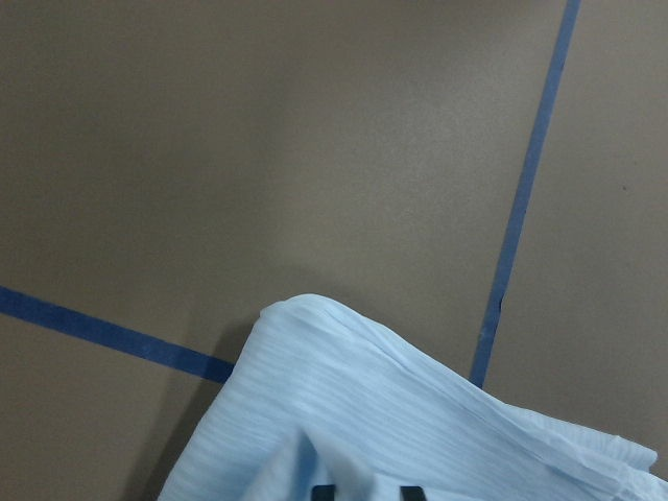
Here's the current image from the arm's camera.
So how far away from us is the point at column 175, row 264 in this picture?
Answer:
21.3 cm
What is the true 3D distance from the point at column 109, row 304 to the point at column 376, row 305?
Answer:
12.1 cm
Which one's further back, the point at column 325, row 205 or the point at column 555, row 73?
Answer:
the point at column 555, row 73
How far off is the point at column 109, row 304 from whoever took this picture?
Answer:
20.2 cm
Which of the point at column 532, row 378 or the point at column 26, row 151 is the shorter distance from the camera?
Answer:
the point at column 26, row 151
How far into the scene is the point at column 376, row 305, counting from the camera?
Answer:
24.2 cm
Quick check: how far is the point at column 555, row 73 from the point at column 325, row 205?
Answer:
17.5 cm
